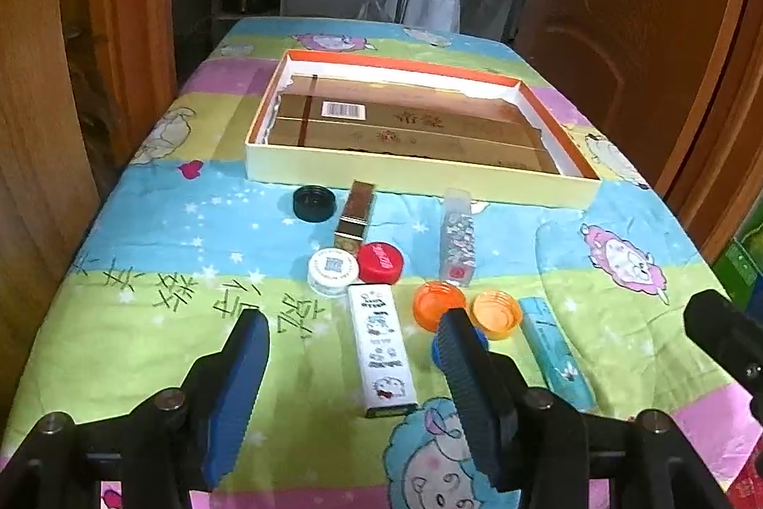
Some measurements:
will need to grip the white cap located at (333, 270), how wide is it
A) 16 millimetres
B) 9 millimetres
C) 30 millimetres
C
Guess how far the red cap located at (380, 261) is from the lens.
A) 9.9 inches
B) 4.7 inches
A
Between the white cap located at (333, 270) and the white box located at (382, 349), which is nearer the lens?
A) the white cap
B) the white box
B
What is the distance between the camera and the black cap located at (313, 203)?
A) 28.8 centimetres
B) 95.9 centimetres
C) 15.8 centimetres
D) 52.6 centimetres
A
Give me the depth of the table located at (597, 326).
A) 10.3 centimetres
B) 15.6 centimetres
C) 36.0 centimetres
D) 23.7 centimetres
D
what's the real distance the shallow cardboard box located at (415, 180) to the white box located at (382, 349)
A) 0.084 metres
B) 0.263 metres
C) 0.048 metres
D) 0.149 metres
D
